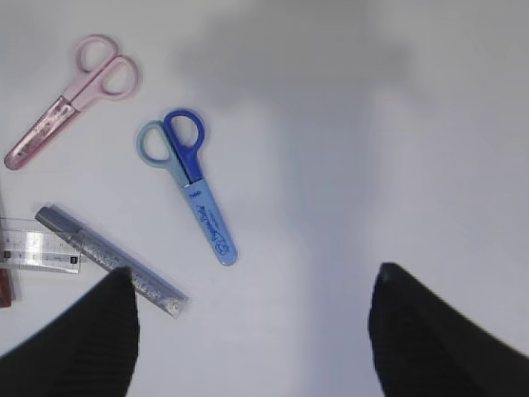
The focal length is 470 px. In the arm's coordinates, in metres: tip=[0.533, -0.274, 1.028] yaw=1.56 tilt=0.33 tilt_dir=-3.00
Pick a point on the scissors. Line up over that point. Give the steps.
Scissors: at (86, 89)
Where the gripper would land: (261, 183)
Offset right in the image ≈ -0.132 m
Offset up in the image ≈ 0.070 m
Image right, in the arm's axes = (cos(yaw), sin(yaw)) = (cos(1.56), sin(1.56)) = (0.011, 1.000)
Image up, in the arm's axes = (-sin(yaw), cos(yaw)) = (-1.000, 0.011)
Move = offset right × image right + offset up × image up = -0.132 × (0.011, 1.000) + 0.070 × (-1.000, 0.011) = (-0.071, -0.131) m
New position = tip + move = (0.533, -0.274) + (-0.071, -0.131) = (0.462, -0.405) m
Length of the move = √((-0.071)² + (-0.131)²) = 0.149 m
Lined up before moving (within 0.02 m)? 0.149 ≥ 0.02, so no
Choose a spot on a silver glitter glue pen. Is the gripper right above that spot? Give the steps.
Silver glitter glue pen: at (84, 240)
Where the gripper would land: (261, 183)
Offset right in the image ≈ -0.132 m
Offset up in the image ≈ -0.042 m
Image right, in the arm's axes = (cos(yaw), sin(yaw)) = (cos(1.56), sin(1.56)) = (0.011, 1.000)
Image up, in the arm's axes = (-sin(yaw), cos(yaw)) = (-1.000, 0.011)
Move = offset right × image right + offset up × image up = -0.132 × (0.011, 1.000) + (-0.042) × (-1.000, 0.011) = (0.041, -0.132) m
New position = tip + move = (0.533, -0.274) + (0.041, -0.132) = (0.574, -0.406) m
Length of the move = √(0.041² + (-0.132)²) = 0.138 m
Lined up (within 0.02 m)? 0.138 ≥ 0.02, so no
